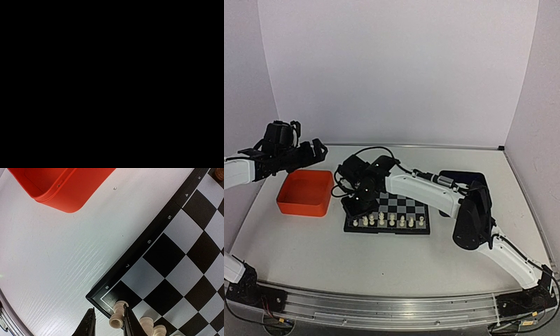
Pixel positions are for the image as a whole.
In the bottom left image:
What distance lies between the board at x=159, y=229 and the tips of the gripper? Roughly 8.9 centimetres.
